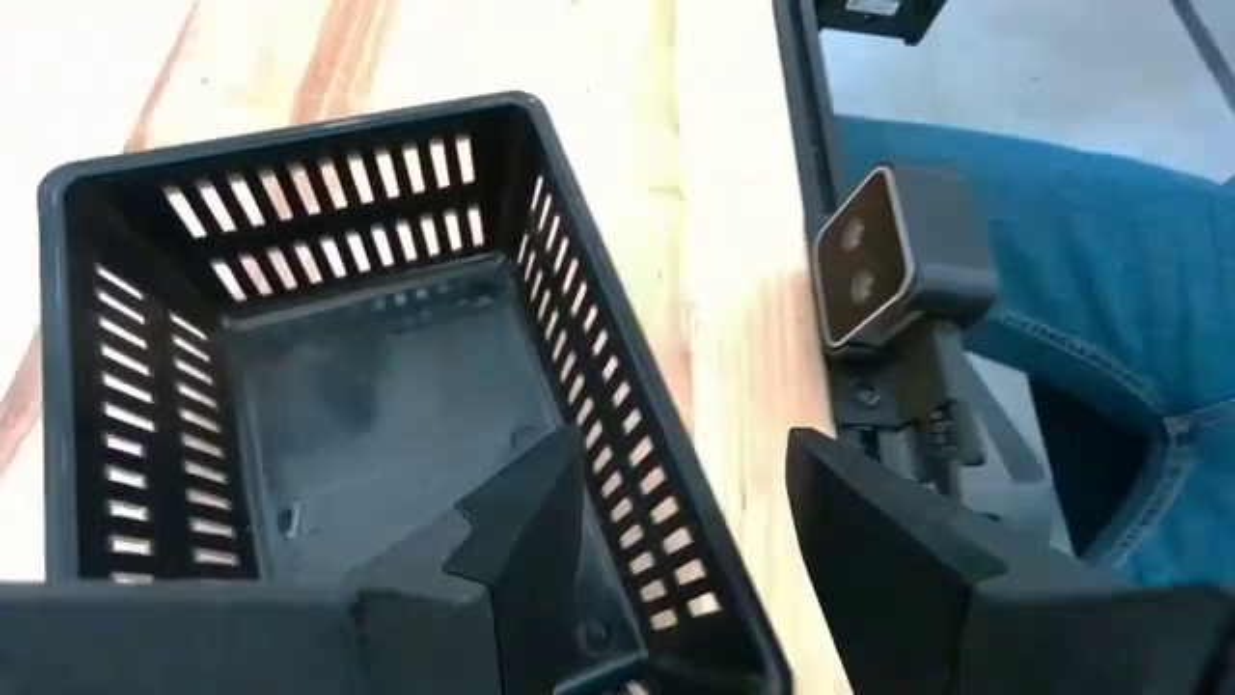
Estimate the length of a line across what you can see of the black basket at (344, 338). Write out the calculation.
Physical size ≈ 12.0 cm
Edge pixels: (47, 405), (666, 393)
Size in the image = √((666 − 47)² + (405 − 393)²) = 619 px
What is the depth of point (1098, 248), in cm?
37.0
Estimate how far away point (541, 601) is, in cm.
8.1
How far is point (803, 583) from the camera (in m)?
0.177
